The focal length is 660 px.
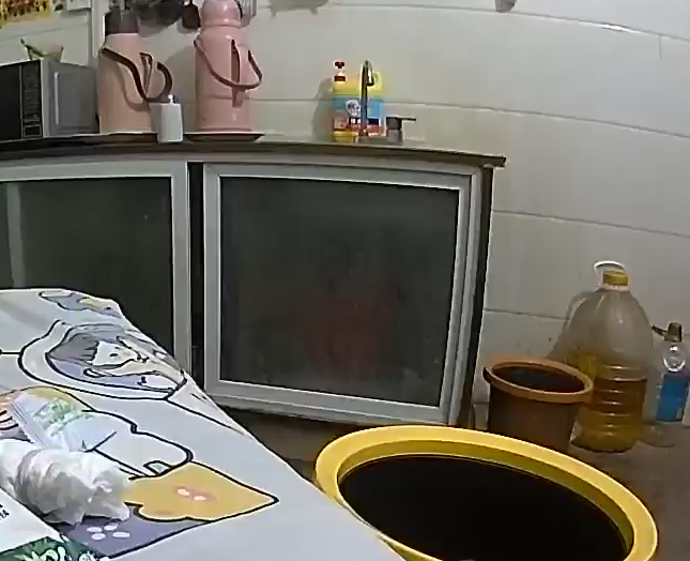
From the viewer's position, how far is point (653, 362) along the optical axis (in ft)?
5.82

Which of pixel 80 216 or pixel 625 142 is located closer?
pixel 80 216

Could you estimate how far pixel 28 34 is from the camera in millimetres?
2015

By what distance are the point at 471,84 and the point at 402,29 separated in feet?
0.82

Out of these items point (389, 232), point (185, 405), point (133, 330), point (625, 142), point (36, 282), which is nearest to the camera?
point (185, 405)

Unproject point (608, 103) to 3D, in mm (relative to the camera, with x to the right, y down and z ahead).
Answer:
(809, -537, 1818)

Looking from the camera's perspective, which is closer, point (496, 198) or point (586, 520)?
point (586, 520)

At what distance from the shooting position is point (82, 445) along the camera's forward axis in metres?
0.39

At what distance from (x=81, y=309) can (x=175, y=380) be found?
0.915ft

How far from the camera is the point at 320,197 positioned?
4.760 feet

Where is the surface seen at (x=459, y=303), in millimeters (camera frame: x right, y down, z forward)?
(251, 45, 1424)

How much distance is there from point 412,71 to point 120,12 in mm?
882

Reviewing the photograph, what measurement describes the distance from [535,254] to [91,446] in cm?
170.5

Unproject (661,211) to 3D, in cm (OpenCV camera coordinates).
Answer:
(98.2, -23.5, 184.5)

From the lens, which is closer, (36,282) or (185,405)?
(185,405)

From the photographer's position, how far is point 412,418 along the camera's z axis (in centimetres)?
149.2

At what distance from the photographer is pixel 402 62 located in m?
1.88

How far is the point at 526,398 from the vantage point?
1.41 m

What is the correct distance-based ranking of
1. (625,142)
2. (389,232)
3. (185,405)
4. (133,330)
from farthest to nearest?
1. (625,142)
2. (389,232)
3. (133,330)
4. (185,405)

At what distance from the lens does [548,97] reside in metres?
1.84

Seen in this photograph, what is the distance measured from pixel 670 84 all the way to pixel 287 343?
1.41 meters

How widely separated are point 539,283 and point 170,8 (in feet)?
4.60

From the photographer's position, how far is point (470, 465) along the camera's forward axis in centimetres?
58.0
